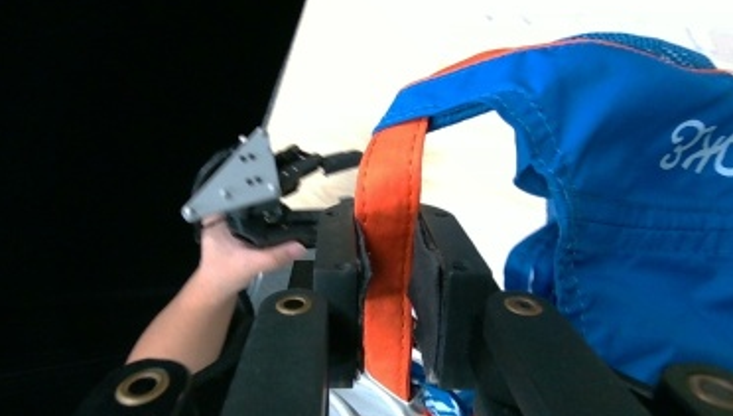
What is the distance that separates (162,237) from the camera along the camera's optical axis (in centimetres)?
141.9

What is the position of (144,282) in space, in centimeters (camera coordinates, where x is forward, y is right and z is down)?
(148.9, -79.3, 26.8)

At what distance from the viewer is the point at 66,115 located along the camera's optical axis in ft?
3.330

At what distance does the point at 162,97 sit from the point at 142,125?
0.310 feet

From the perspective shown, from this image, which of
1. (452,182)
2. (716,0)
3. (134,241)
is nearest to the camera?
(716,0)

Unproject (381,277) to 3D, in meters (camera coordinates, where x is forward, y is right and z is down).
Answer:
(0.117, 0.004, 0.019)

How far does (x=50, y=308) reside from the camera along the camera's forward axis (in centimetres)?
132.2

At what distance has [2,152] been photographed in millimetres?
978

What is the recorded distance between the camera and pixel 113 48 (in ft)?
3.261

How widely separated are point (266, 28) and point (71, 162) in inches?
25.20

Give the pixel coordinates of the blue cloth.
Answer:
(649, 219)

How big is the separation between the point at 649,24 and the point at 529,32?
9.0 centimetres

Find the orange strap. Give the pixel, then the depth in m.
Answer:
[387, 271], 0.116 m

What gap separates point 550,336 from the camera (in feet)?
0.215

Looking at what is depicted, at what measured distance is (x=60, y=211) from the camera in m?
1.146

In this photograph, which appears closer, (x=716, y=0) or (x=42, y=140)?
(x=716, y=0)

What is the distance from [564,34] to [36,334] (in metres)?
1.577

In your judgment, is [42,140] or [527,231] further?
[42,140]

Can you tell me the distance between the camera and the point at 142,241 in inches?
54.25
